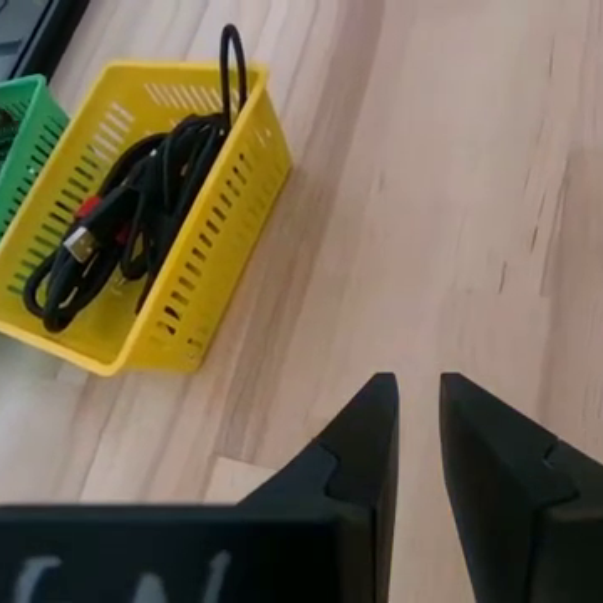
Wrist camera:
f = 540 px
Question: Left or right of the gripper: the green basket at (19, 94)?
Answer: Left

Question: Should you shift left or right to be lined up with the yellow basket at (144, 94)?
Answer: Left

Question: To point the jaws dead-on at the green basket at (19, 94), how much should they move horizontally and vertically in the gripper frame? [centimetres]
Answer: Left by 22.0 centimeters, up by 6.5 centimeters

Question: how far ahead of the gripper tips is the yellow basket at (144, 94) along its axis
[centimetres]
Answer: Around 22.0 centimeters

